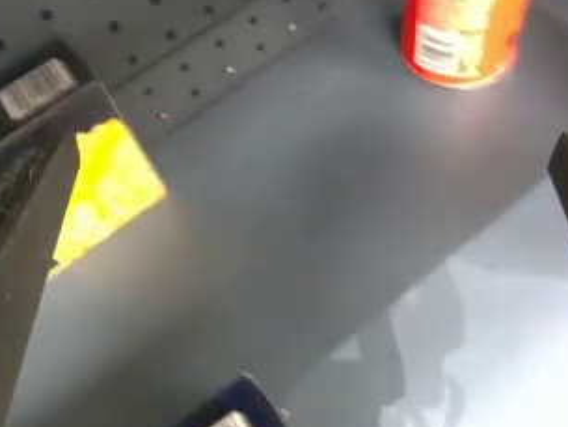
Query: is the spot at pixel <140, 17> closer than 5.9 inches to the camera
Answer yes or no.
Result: No.
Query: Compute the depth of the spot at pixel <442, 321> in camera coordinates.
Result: It's 299 millimeters away.
